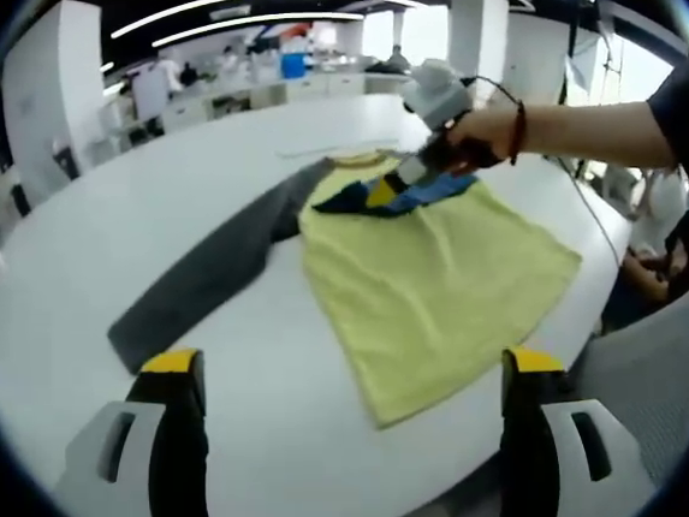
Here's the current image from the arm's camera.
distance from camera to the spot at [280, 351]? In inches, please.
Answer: I'd say 8.1 inches.
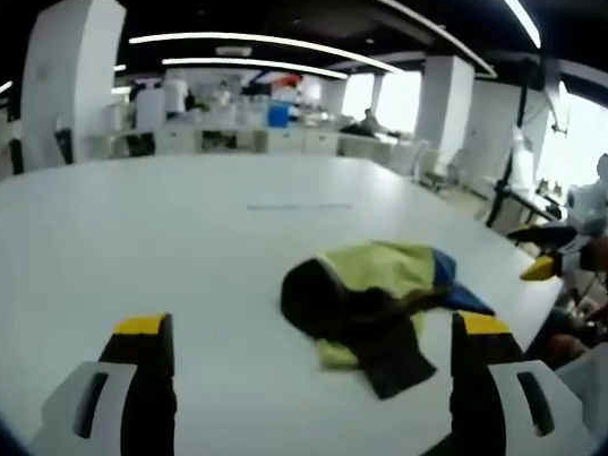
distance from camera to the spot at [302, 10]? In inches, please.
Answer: I'd say 107.6 inches.
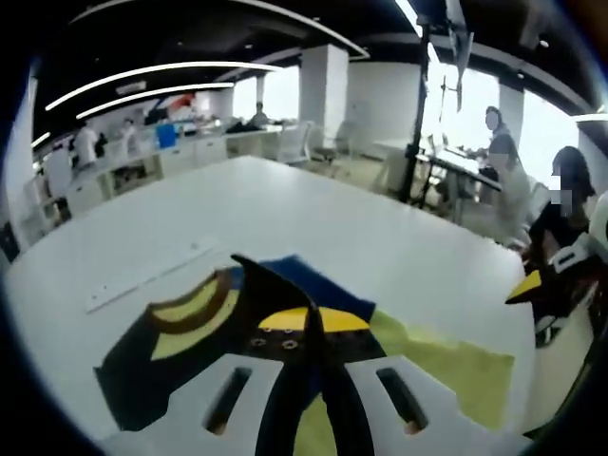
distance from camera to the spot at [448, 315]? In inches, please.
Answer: I'd say 8.1 inches.
